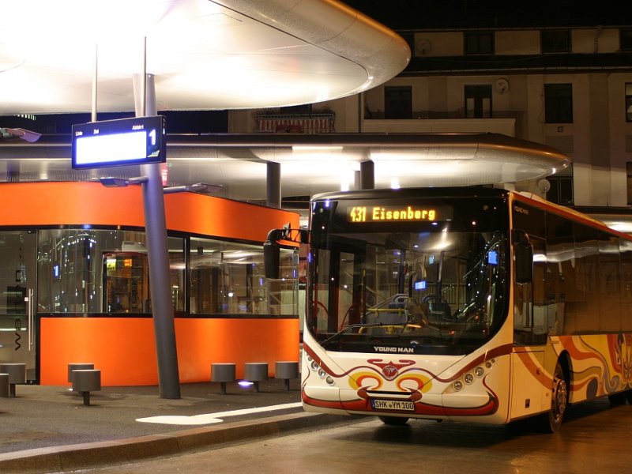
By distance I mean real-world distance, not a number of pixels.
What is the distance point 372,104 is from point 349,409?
121 feet

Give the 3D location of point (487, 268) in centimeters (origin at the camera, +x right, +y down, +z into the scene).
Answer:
(194, 36, 1172)

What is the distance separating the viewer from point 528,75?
1889 inches

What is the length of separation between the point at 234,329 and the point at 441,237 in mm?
9632

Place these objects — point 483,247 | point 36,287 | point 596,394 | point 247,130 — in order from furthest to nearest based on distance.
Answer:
point 247,130 > point 36,287 > point 596,394 > point 483,247

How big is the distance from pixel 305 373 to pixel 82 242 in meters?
7.37

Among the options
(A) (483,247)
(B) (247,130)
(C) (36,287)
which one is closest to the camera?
(A) (483,247)

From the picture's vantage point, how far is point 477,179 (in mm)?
27917

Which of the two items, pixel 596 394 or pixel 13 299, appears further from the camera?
pixel 13 299

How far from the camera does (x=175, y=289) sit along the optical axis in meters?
19.5

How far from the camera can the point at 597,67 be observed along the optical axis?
47.7m

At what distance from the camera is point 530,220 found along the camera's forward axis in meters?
12.7

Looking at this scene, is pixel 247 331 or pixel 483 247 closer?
pixel 483 247

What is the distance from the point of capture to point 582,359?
14689 mm

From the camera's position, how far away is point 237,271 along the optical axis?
69.1ft

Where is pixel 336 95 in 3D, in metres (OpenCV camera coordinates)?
(0.39, -2.61, 19.08)

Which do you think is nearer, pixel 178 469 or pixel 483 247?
pixel 178 469

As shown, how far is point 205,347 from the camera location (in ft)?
65.8

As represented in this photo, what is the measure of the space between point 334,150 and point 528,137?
25.6m

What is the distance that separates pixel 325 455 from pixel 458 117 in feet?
124

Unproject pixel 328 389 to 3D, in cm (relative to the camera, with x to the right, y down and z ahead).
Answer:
(14, 179, 1207)

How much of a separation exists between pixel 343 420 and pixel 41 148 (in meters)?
12.3

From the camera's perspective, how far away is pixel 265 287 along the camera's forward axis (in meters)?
22.0
